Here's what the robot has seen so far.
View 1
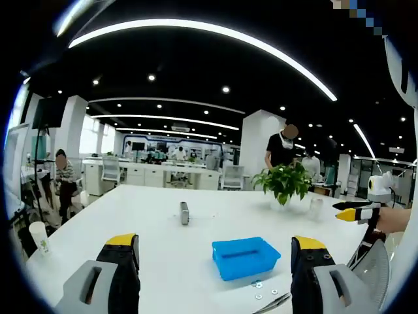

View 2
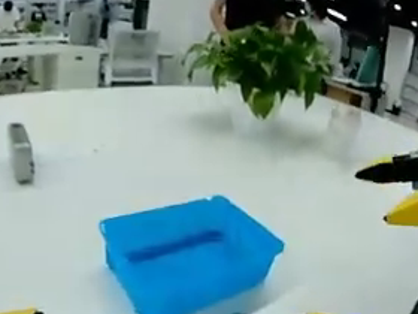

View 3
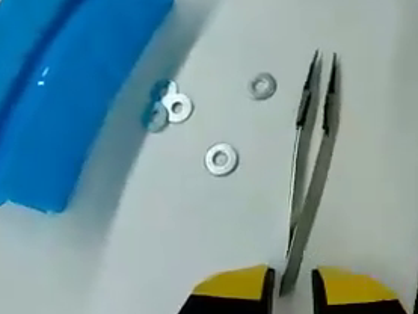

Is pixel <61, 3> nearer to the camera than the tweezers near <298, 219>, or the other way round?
the tweezers near <298, 219>

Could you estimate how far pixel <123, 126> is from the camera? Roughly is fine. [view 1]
approx. 520 cm

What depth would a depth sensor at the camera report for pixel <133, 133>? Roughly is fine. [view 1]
approx. 541 cm

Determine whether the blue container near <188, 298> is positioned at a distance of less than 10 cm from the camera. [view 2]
no

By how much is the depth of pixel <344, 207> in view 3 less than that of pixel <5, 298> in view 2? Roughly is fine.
11 cm

